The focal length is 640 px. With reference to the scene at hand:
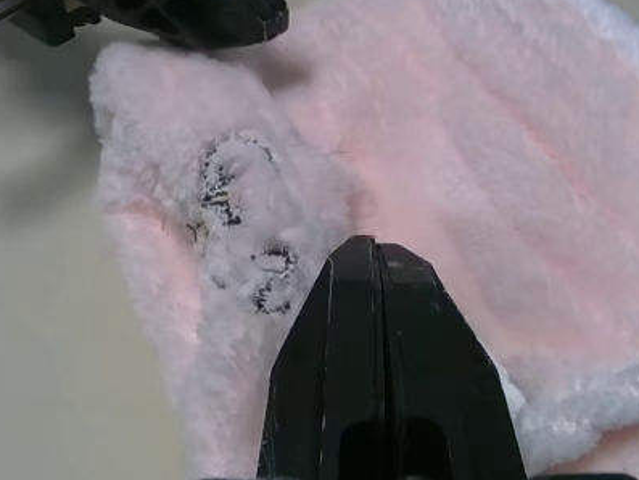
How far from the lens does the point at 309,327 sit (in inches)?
3.84

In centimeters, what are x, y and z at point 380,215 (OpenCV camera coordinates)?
(1.4, -0.6, 14.4)

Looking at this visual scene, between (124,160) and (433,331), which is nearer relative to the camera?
(433,331)

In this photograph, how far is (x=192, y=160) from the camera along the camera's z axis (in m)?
0.131

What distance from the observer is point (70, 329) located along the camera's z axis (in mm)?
157

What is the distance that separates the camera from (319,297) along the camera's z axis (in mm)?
104

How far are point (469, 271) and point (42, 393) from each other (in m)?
0.100

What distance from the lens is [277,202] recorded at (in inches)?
4.87

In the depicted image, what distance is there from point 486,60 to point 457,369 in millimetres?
96

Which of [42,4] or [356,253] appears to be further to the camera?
[42,4]

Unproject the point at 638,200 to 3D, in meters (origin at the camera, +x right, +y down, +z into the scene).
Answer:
(0.066, -0.008, 0.133)

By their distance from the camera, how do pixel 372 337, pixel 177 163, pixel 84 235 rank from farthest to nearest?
1. pixel 84 235
2. pixel 177 163
3. pixel 372 337

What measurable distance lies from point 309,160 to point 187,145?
26 mm

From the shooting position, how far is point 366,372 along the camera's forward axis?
3.40 inches

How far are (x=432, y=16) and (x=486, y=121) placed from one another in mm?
37

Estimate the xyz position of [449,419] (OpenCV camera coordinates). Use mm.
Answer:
(16, 22, 78)

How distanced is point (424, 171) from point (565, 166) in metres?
0.031

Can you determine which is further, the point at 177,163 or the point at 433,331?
the point at 177,163

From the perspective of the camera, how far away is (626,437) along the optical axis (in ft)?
0.365

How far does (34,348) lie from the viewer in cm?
15.2

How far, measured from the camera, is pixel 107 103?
0.477 feet

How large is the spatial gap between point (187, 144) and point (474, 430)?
0.278 ft

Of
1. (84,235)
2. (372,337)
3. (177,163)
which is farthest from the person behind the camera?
(84,235)
